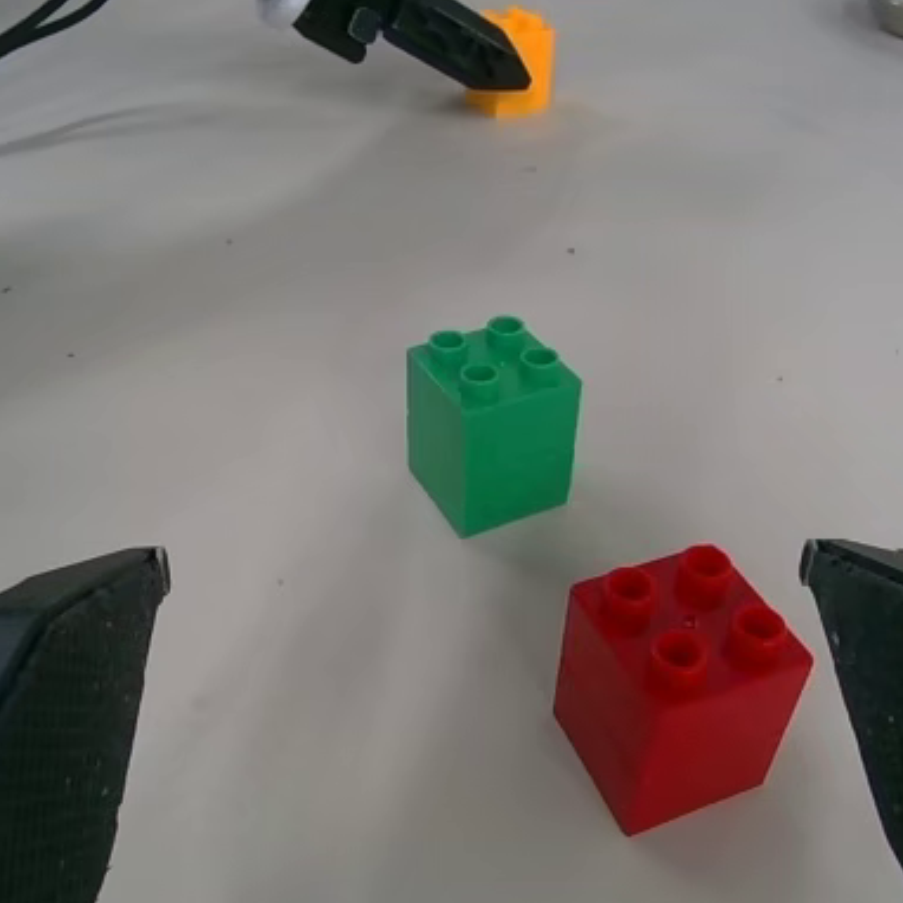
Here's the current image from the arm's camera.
**If the green cube at (495, 400) slides left in the image, does the sideways gap between it and the red cube at (679, 684) get smaller? Answer in JSON.**
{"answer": "no"}

**Scanning upward from the bottom edge of the image, which of the red cube at (679, 684) or the green cube at (495, 400) do you hit first? Answer in JSON.**
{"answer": "the red cube"}

**In a Cartesian frame with y pointing up over the image, would subtracting the y of the green cube at (495, 400) from the y of the red cube at (679, 684) give a negative or positive number? Answer in JSON.**
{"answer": "negative"}

**Coming at the green cube at (495, 400) from the side opposite the red cube at (679, 684): is that the left or right in the camera image? Answer in JSON.**
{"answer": "left"}

